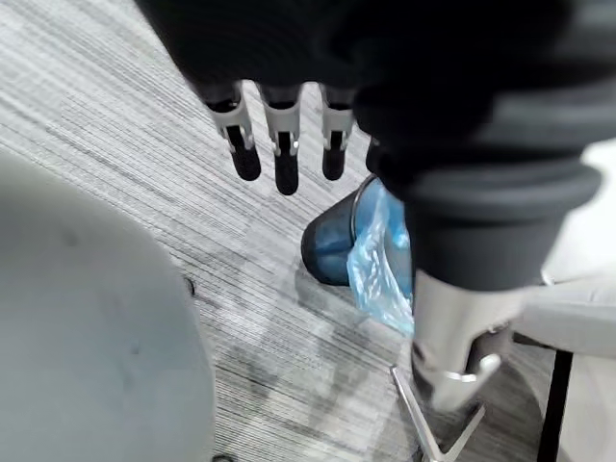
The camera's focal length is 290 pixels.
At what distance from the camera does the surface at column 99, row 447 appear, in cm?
Roughly 14.1 cm from the viewpoint.
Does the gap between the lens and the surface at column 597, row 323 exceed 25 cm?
yes
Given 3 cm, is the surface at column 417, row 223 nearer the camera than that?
no
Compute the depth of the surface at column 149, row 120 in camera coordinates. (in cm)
Somewhere near 54.9 cm.
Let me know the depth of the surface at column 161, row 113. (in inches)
Looks like 22.0 in.
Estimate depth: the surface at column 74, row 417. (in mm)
About 131 mm from the camera.
